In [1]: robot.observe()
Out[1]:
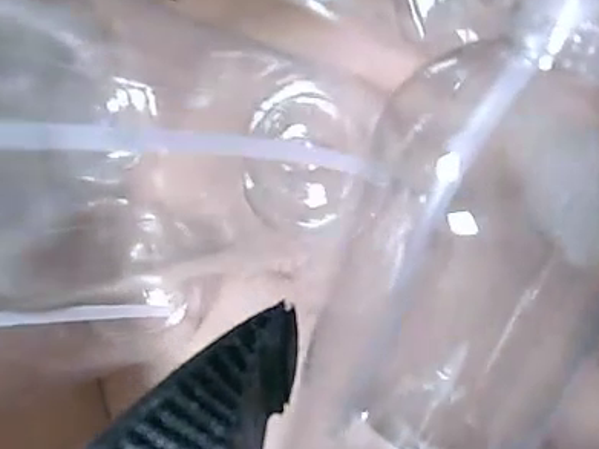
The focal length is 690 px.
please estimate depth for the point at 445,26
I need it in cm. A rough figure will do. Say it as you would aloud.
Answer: fourteen centimetres
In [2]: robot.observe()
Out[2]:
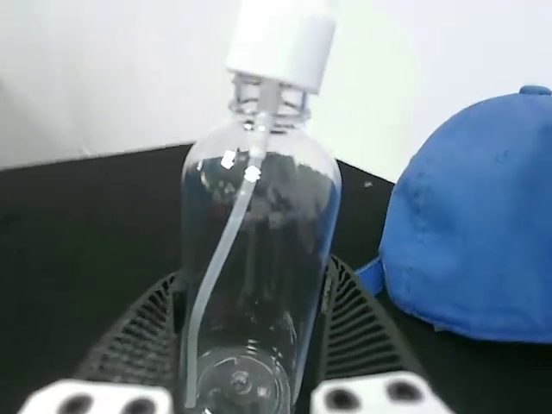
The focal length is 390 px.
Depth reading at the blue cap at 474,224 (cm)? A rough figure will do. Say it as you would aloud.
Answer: nineteen centimetres
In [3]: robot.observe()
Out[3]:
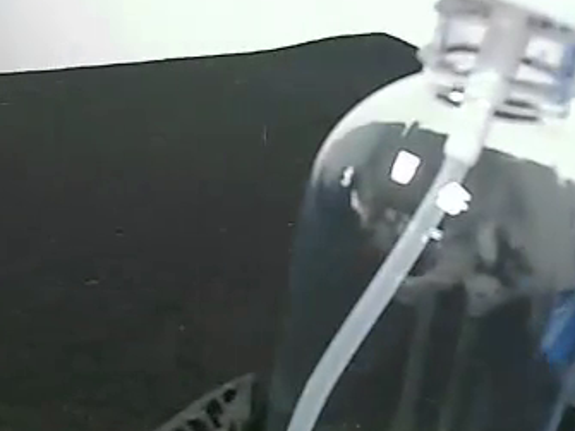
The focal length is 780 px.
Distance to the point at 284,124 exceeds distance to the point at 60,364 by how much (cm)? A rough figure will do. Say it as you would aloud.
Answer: fourteen centimetres
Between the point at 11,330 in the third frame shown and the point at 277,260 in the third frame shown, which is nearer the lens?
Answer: the point at 11,330 in the third frame shown
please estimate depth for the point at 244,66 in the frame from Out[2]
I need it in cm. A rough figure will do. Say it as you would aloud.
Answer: ten centimetres
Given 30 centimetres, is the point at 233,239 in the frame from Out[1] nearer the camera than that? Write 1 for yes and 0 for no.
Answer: 1
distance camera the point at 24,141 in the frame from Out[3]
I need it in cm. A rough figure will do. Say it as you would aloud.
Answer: thirty-one centimetres
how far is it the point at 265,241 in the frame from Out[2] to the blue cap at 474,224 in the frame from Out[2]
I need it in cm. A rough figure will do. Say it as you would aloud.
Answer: thirteen centimetres
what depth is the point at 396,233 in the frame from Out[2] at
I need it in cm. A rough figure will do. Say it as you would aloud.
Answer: twenty-two centimetres
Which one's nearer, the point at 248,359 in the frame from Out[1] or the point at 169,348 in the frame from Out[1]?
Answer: the point at 248,359 in the frame from Out[1]
